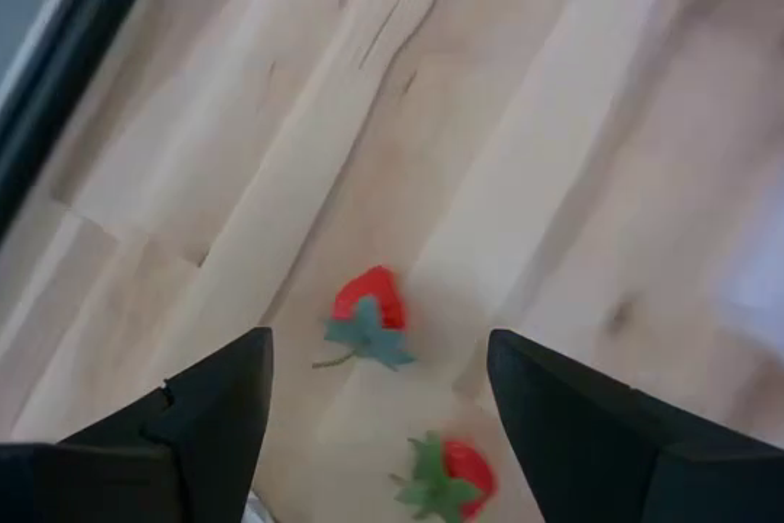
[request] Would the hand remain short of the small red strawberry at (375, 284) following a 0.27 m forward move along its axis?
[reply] No.
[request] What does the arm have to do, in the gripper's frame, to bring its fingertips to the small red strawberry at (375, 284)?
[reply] Right 0.007 m, down 0.030 m, forward 0.113 m.
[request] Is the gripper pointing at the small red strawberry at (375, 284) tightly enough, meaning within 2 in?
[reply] Yes.
